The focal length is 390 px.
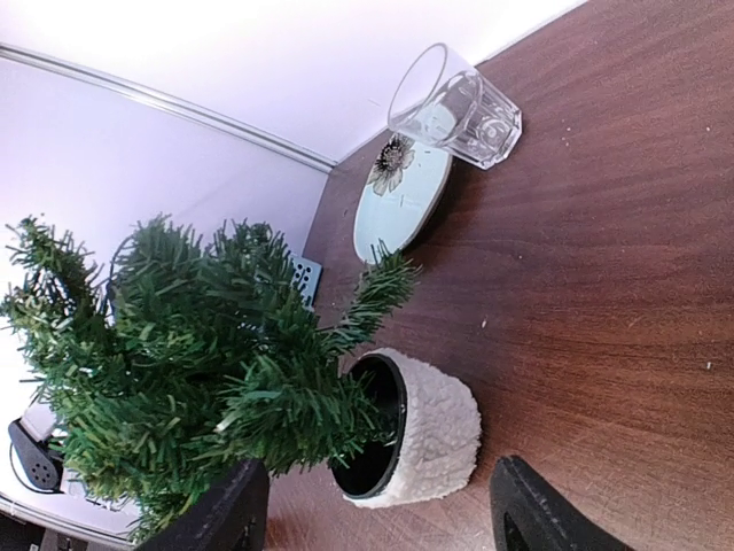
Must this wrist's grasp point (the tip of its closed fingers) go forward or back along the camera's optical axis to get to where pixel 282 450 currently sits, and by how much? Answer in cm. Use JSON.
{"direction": "forward", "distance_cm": 4.0}

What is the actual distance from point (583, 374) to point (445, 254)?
0.584 ft

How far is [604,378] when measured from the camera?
0.168 metres

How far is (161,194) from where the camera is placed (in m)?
0.737

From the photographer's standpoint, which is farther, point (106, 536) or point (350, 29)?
point (106, 536)

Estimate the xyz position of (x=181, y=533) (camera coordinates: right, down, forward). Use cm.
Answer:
(-3.6, 4.9, 5.6)

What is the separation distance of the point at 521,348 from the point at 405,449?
95mm

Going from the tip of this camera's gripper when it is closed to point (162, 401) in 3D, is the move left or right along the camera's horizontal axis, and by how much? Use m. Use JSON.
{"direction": "left", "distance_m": 0.079}

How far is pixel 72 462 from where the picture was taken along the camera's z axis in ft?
0.355

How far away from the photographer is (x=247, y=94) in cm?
66.7

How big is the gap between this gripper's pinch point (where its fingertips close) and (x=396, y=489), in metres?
0.113

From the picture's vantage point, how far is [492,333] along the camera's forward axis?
254 mm

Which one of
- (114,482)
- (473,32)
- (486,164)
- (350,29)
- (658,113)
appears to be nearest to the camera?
(114,482)

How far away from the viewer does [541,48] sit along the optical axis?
0.292 meters

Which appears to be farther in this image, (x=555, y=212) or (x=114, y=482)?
(x=555, y=212)

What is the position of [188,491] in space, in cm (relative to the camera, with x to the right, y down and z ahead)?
(-7.1, 8.4, 12.2)

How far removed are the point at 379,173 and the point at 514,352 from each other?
0.336 metres

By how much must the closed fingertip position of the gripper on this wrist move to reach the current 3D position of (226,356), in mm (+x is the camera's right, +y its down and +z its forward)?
(-63, -20, 61)

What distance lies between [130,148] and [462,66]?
752 millimetres

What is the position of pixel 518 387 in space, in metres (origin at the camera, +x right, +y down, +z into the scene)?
(0.088, 0.069, 0.217)

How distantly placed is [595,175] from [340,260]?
0.419 m

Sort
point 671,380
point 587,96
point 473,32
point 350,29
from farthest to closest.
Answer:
1. point 350,29
2. point 473,32
3. point 587,96
4. point 671,380

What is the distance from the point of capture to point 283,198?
0.858 meters

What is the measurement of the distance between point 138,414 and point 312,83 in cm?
58.9

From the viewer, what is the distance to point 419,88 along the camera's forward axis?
1.020 ft

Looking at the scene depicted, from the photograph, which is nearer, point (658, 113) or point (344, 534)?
point (658, 113)

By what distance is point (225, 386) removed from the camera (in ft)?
0.485
